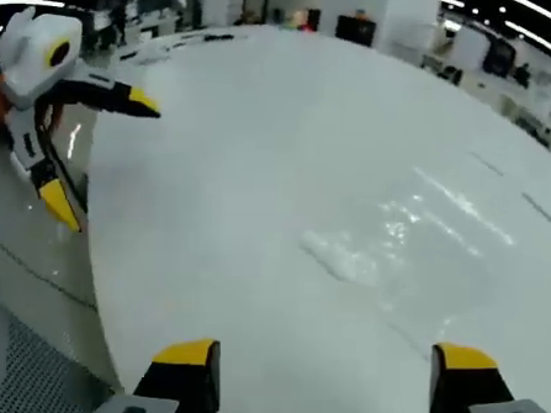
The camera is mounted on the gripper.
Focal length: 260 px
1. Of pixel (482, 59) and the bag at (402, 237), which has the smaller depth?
bag at (402, 237)
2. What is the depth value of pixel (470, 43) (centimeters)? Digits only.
139.0
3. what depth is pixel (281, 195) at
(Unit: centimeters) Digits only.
25.4
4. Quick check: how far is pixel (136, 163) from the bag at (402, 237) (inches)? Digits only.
12.1
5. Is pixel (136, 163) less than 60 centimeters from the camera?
Yes
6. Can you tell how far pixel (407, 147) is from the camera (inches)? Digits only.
13.6
